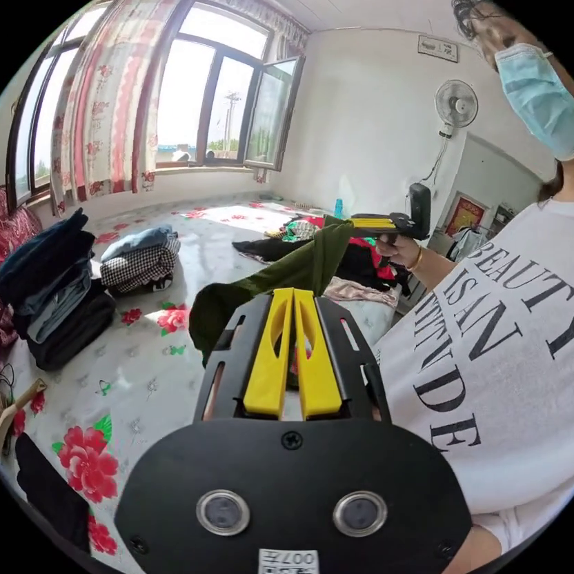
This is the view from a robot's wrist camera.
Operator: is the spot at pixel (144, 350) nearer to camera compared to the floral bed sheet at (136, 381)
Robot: no
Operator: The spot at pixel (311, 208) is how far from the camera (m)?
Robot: The spot at pixel (311, 208) sits about 2.230 m away.
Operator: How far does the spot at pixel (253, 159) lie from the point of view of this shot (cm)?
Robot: Roughly 213.3 cm.
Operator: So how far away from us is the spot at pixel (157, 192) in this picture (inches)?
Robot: Close to 56.1 in.
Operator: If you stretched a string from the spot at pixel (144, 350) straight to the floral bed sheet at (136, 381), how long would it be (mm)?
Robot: It's about 105 mm.
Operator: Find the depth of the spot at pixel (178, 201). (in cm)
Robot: About 164.4 cm.
